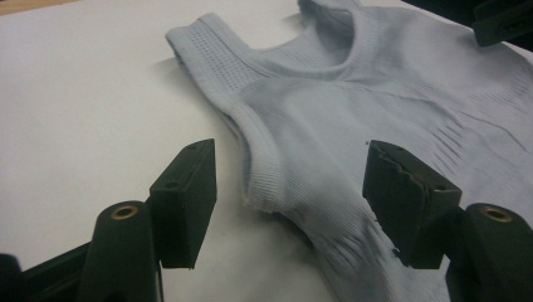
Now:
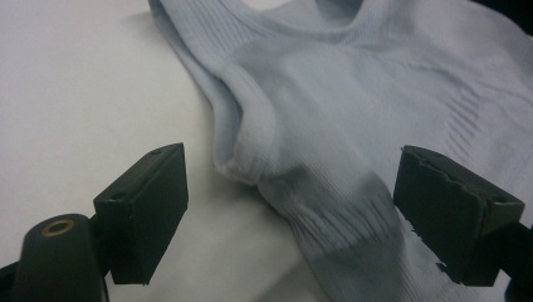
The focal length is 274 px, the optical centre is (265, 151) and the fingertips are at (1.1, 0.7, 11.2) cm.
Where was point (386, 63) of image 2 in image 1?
[378, 95]
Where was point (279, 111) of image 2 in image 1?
[282, 146]
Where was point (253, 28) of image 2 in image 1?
[258, 70]
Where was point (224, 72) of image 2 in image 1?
[232, 110]
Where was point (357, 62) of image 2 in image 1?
[352, 95]
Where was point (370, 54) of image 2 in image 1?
[363, 88]
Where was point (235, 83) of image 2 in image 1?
[243, 121]
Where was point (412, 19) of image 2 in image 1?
[401, 53]
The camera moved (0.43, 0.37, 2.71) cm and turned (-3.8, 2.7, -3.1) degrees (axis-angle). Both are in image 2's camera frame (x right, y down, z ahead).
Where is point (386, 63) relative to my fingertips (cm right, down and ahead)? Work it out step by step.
Same point in image 1: (378, 95)
Lens distortion: small, but there's too little parallax to triangulate reliably
Depth ≈ 20.9 cm
Right of the camera = (x - centre x) × depth / focal length = (386 - 265) × 20.9 / 274 = 9.2 cm
Down from the camera = (y - centre y) × depth / focal length = (63 - 151) × 20.9 / 274 = -6.7 cm
Offset = (right, down, depth) - fingertips = (9.2, -6.7, 20.9) - (1.1, 0.7, 11.2) = (8.1, -7.4, 9.7) cm
Between the fingers? no
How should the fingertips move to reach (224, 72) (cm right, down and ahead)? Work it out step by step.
Same point in image 1: (232, 110)
Lens distortion: small
With the camera's turn undone = (232, 110) rotated by (3.8, -2.7, 3.1) degrees = (221, 89)
Shift in y = 89 - 72 = 17 px
Pixels from centre = 89 - 151 = -62 px
Depth = (focal length × move down - pixels from centre × move ahead) / shift = (274 × 0.37 - (-62) × 2.71) / 17 = (101.38 - (-168.02)) / 17 = 269.4 / 17 = 15.8 cm
Right of the camera = (x - centre x) × depth / focal length = (224 - 265) × 15.8 / 274 = -2.4 cm
Down from the camera = (y - centre y) × depth / focal length = (72 - 151) × 15.8 / 274 = -4.6 cm
Offset = (right, down, depth) - fingertips = (-2.4, -4.6, 15.8) - (1.1, 0.7, 11.2) = (-3.5, -5.3, 4.6) cm
Between the fingers? no
